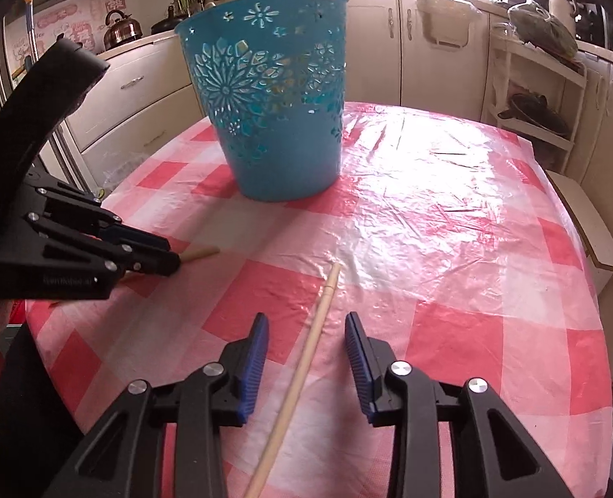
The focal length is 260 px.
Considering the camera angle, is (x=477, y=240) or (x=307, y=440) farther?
(x=477, y=240)

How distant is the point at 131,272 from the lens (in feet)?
0.56

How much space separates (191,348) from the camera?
125 millimetres

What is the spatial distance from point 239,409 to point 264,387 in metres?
0.05

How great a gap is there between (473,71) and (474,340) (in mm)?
1094

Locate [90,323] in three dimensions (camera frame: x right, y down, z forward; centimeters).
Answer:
(-16.4, 5.4, 13.9)

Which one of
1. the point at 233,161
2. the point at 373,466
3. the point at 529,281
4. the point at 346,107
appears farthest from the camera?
the point at 346,107

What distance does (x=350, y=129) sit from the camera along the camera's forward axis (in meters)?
0.29

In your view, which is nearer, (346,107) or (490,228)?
(490,228)

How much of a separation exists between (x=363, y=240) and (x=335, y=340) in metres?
0.07

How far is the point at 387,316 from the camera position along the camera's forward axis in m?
0.13

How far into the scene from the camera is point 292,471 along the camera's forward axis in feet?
0.25

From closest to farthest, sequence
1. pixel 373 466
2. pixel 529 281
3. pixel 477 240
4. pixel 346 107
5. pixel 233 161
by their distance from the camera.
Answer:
pixel 373 466 < pixel 529 281 < pixel 477 240 < pixel 233 161 < pixel 346 107

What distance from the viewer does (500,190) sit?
0.19 metres

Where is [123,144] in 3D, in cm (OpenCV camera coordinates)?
(-82.3, -47.7, 88.2)

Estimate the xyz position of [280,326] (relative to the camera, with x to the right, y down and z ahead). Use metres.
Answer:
(-0.014, 0.041, 0.131)

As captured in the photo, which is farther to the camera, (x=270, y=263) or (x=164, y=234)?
(x=164, y=234)

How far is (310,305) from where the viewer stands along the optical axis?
0.14 metres

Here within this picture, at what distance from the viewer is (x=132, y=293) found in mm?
156

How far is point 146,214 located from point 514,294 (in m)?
0.31

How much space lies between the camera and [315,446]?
0.09 m

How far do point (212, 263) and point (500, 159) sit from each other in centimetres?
31.3

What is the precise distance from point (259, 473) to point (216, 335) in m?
0.08
